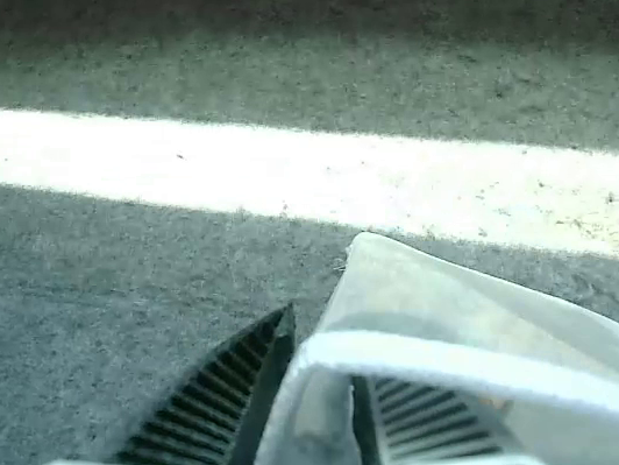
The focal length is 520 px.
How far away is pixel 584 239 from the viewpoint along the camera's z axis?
0.26 metres

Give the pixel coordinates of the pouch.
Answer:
(462, 370)

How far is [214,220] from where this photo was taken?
0.26 meters

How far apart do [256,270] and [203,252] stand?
1.10 inches

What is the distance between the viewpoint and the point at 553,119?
287mm

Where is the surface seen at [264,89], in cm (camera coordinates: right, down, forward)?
(-2.5, -7.9, 29.1)

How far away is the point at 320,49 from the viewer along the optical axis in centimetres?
30.1

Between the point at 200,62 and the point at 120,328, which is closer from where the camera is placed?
the point at 120,328

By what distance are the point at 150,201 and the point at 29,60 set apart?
0.11 metres

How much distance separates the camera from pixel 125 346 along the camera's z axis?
240 mm

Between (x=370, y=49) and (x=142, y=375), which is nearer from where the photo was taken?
(x=142, y=375)

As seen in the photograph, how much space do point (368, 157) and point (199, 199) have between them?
90 millimetres

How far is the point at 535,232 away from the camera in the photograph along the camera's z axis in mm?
264

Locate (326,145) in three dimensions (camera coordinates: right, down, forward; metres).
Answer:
(0.009, -0.046, 0.279)

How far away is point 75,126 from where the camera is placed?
0.920 feet

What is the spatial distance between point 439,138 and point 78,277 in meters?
0.20

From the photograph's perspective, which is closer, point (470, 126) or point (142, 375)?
point (142, 375)

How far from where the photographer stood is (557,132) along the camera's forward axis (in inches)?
11.20
